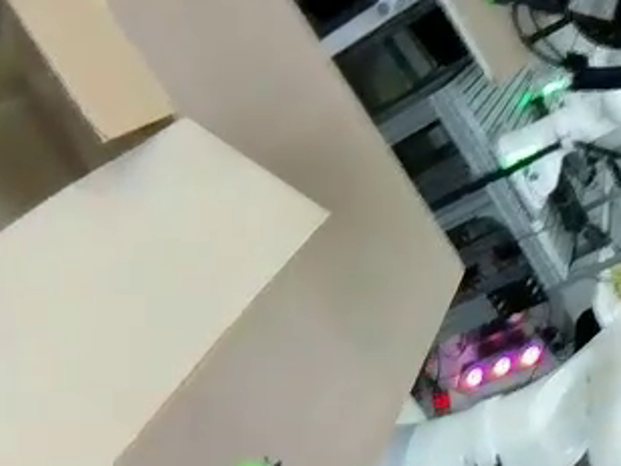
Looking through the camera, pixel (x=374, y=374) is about 73.3 cm away.
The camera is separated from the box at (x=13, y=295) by 33.4 cm.
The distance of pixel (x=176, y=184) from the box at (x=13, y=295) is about 13.9 cm.
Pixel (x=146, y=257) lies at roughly 39.0 cm from the camera.
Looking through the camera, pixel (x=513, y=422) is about 76.7 cm away.
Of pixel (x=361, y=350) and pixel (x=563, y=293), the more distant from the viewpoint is pixel (x=563, y=293).
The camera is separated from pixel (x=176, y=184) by 44.5 cm.
